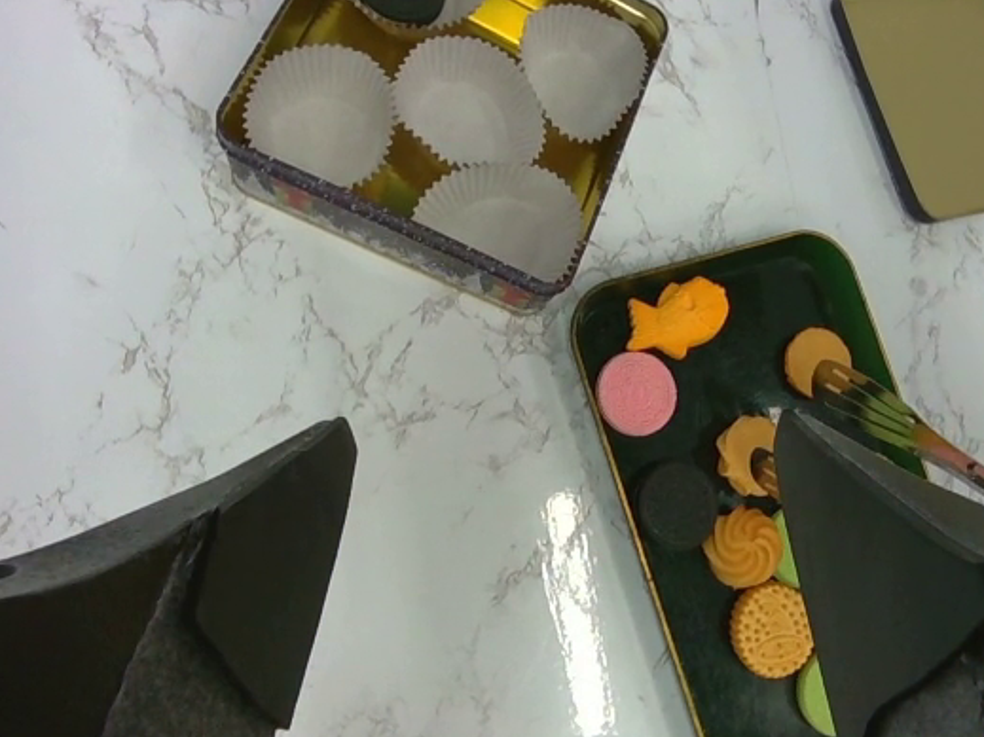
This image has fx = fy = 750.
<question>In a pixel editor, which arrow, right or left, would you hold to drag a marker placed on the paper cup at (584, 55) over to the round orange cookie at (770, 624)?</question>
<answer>right</answer>
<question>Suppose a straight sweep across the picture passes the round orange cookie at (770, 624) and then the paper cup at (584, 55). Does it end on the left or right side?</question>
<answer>left</answer>
